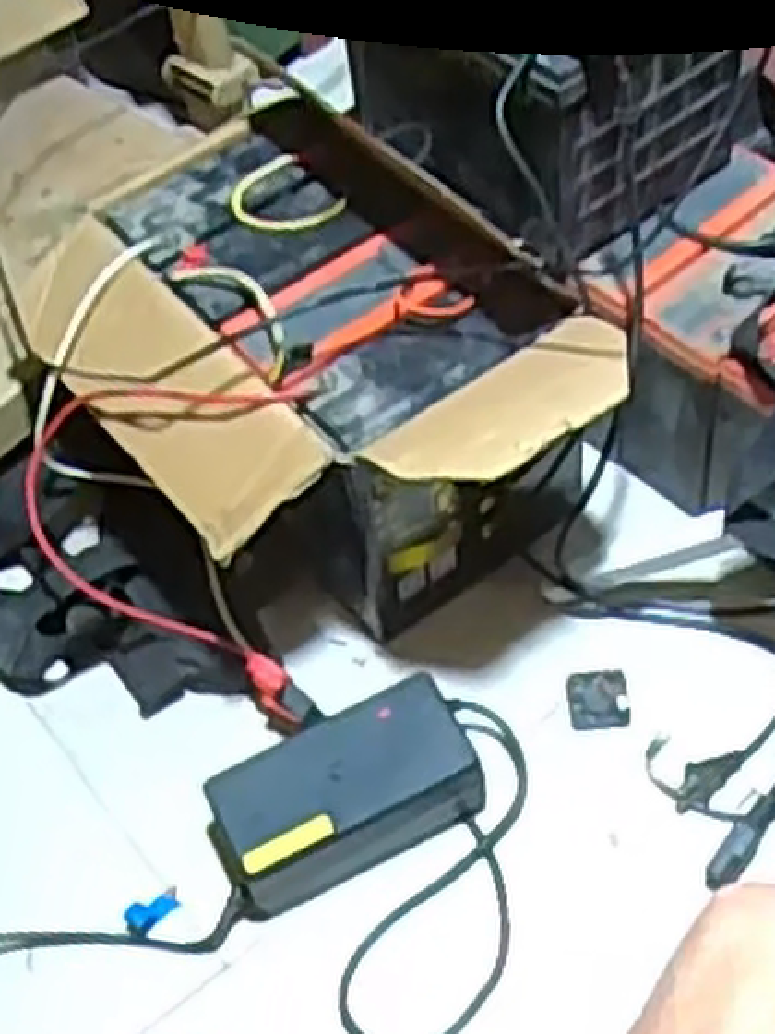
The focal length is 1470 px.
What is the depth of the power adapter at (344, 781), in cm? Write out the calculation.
Edges: (217, 858), (464, 731)
Real size ≈ 17.7 cm
Apparent size = √((464 - 217)² + (858 - 731)²) = 278 px
Depth = focal length · real size / apparent size = 1470 · 17.7 / 278 = 93.6 cm
